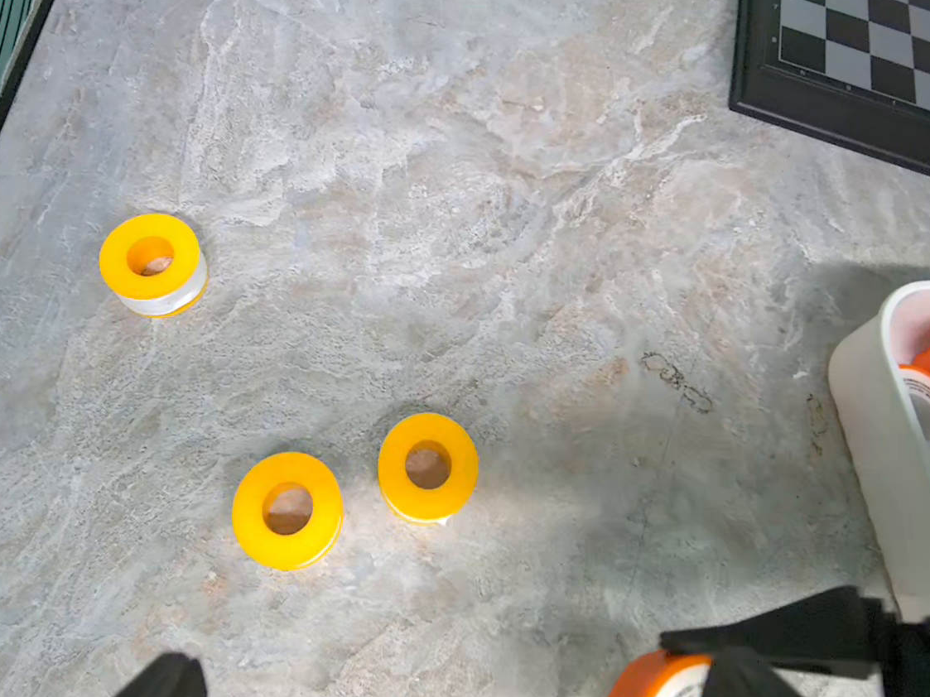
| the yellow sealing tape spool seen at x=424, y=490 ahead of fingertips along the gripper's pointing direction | 193 mm |
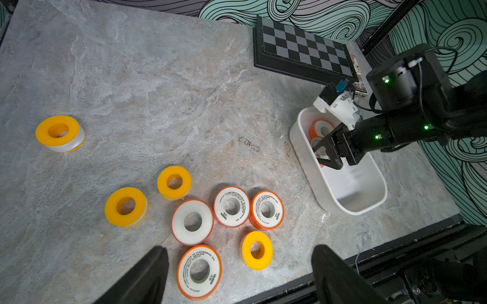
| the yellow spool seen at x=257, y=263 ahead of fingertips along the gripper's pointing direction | 123 mm |
